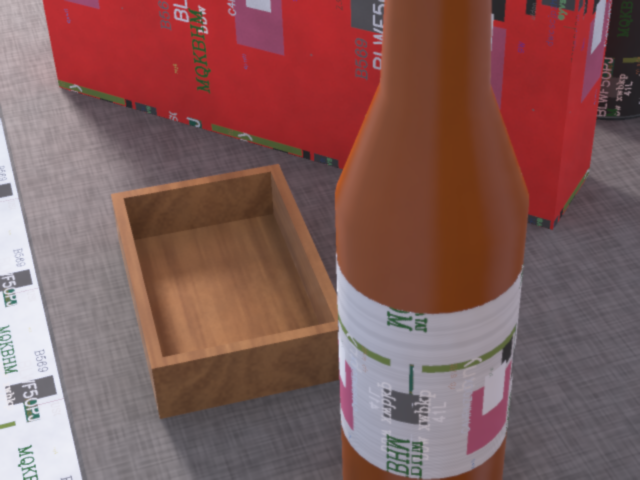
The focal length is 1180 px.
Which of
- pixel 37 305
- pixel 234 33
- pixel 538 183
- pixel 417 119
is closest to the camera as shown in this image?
pixel 417 119

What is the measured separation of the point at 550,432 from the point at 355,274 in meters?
0.150

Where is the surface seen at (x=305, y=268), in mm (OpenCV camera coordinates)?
(-7, 13, 528)

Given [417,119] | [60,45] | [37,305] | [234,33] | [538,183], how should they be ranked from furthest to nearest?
[37,305]
[60,45]
[234,33]
[538,183]
[417,119]

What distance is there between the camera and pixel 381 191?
0.342 meters

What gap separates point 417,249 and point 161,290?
22.5 cm

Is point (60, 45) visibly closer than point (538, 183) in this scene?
No

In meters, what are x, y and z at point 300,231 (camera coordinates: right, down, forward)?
(-0.009, -0.004, 0.533)

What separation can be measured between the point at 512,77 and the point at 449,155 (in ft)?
0.706

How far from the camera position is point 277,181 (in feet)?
1.852

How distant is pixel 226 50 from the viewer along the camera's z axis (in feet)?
2.013

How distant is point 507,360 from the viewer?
0.387 m

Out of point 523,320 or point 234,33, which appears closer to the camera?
point 523,320

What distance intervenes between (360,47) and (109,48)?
0.534 ft

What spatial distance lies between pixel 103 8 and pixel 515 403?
0.318 meters

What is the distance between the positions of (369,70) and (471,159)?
0.247 metres

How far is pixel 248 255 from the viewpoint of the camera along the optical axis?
561mm

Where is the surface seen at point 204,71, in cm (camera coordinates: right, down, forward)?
(-6.2, -9.0, 63.0)

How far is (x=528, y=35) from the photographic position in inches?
20.46

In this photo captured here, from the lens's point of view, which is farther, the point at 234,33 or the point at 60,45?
the point at 60,45

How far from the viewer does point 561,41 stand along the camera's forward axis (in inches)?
20.21

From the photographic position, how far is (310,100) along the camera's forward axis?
0.604 meters

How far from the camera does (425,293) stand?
0.352m
